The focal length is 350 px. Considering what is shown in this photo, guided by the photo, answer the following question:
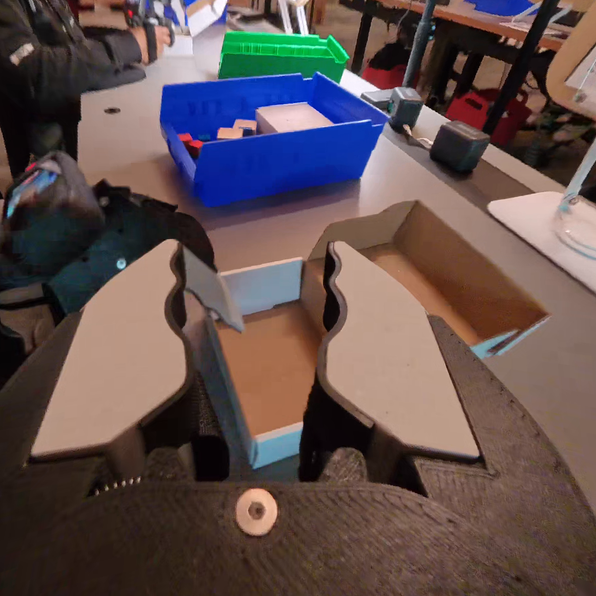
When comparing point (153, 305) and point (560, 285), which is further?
point (560, 285)

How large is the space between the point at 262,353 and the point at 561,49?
53.9 centimetres

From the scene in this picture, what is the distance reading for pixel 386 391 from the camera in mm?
77

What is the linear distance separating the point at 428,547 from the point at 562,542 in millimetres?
22

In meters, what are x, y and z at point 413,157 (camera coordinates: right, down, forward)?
(0.203, -0.259, 0.656)

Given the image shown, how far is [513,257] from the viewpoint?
0.49 metres

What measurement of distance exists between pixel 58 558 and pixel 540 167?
9.181ft

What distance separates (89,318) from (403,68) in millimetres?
2946

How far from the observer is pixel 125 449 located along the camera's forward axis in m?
0.06

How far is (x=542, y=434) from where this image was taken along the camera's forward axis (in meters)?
0.07

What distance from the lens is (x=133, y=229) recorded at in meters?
0.22

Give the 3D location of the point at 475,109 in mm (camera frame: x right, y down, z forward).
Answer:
(1034, -1139, 2173)

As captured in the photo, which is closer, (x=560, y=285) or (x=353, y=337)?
(x=353, y=337)

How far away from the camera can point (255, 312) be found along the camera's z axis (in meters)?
0.37

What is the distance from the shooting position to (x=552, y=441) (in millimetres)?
331

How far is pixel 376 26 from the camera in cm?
368.0

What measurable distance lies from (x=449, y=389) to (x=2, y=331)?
377mm

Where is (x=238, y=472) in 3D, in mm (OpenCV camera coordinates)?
(-48, 128, 272)

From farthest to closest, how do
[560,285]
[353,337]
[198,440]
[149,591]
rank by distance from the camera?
[560,285], [198,440], [353,337], [149,591]

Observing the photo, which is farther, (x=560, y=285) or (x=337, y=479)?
(x=560, y=285)

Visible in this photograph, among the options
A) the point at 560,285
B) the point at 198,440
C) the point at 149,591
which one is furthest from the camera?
the point at 560,285

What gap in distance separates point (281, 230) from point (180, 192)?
16.6 centimetres

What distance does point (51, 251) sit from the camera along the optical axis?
0.459 ft
